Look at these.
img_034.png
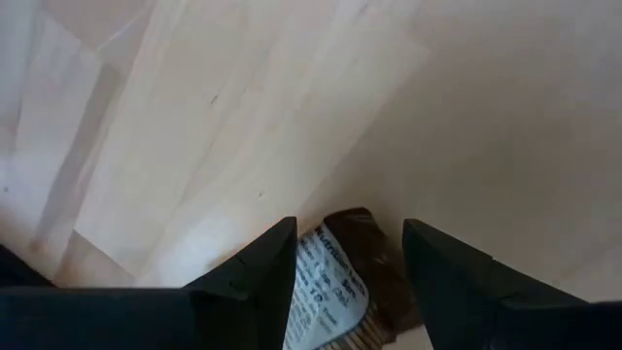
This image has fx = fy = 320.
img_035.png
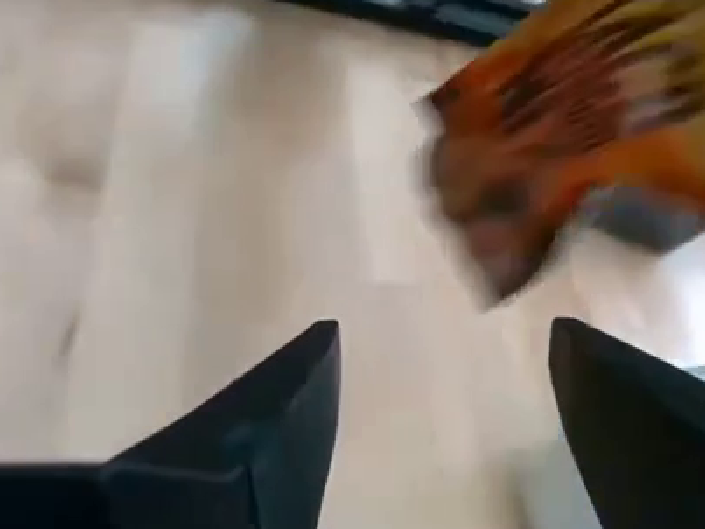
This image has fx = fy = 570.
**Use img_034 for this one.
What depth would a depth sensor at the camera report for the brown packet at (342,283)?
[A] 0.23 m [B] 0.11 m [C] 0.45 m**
[B]

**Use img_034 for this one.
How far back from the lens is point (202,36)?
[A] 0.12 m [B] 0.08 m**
[A]

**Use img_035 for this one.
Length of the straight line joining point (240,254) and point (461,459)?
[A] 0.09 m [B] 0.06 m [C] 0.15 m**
[C]

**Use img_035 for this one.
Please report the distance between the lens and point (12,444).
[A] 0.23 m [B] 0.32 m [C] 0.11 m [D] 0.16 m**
[A]

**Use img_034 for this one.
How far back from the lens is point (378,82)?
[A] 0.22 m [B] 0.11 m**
[B]

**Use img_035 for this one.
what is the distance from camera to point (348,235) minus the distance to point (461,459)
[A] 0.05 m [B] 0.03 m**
[A]

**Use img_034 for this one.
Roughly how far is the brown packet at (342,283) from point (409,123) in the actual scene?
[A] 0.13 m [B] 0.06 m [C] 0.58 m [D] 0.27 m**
[B]

